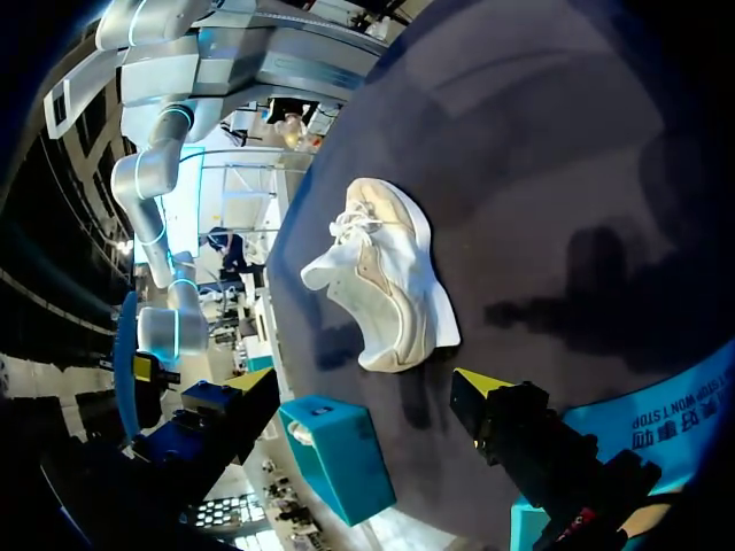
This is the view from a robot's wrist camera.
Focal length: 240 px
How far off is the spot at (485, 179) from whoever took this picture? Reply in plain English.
I'd say 23.5 centimeters.
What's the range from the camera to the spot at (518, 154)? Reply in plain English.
Its depth is about 19.5 centimeters.
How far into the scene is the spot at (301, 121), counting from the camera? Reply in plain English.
The depth is 201.9 centimeters.
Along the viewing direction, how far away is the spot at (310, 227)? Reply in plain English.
Roughly 64.0 centimeters.
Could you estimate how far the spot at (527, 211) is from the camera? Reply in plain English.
That's 20.0 centimeters.
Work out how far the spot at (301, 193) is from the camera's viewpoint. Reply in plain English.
The depth is 68.8 centimeters.
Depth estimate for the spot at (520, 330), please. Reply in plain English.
Somewhere near 21.8 centimeters.
